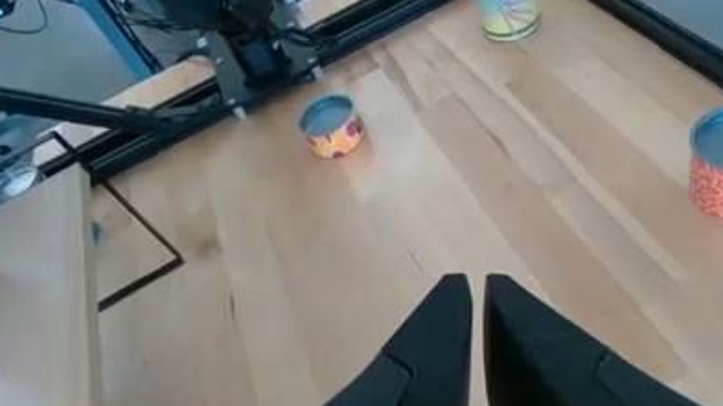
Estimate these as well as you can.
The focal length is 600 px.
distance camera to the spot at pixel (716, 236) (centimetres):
41.5
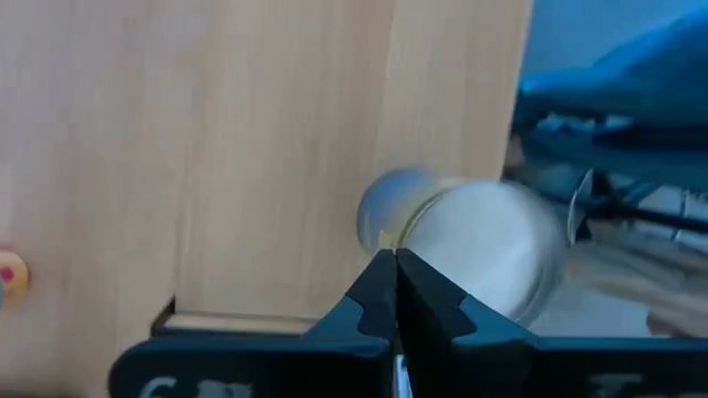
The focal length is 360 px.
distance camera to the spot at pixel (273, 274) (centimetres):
22.2
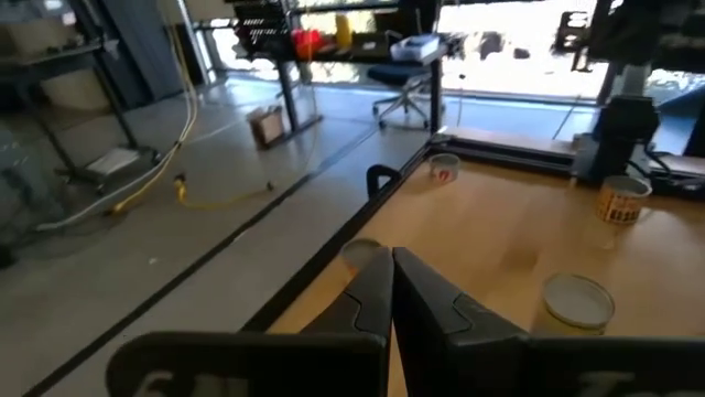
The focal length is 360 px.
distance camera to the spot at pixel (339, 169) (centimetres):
270.8
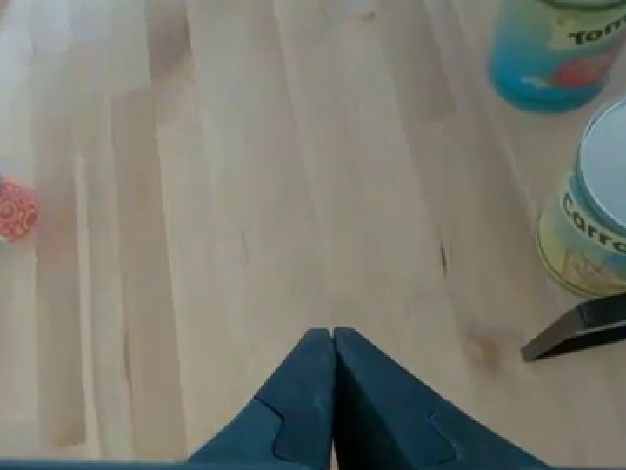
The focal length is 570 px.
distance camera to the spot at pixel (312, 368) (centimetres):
8.4
